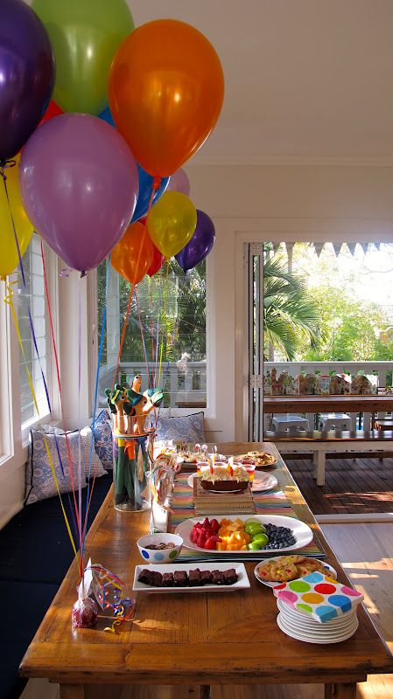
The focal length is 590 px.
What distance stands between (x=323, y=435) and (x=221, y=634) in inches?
160

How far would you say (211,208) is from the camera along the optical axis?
13.5 feet

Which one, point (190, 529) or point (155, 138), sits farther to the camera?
point (190, 529)

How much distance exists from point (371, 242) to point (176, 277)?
1.43 metres

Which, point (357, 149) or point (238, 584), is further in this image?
point (357, 149)

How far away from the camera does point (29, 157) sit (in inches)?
48.0

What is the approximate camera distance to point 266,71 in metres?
2.91

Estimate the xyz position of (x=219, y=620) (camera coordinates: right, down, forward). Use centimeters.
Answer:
(5, 63, 136)

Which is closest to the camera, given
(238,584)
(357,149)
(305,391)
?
(238,584)

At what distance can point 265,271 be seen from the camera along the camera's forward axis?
7.46 m

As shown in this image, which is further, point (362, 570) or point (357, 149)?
point (357, 149)

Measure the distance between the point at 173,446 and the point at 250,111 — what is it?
200 cm

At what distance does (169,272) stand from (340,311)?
5.67m

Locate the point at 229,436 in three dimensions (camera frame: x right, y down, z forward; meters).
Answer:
(0.24, 0.63, 4.21)

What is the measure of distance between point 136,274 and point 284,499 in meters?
1.05

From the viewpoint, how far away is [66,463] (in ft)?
10.4

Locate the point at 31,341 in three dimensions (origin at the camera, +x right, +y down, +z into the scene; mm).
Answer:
(-926, -47, 3277)

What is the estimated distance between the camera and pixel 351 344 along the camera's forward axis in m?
9.24

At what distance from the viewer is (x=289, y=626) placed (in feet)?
4.27

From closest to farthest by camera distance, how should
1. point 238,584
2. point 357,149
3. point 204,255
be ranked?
1. point 238,584
2. point 204,255
3. point 357,149

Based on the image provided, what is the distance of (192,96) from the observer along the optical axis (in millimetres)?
1337

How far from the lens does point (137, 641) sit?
4.19 ft

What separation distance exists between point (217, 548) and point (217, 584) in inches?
9.0
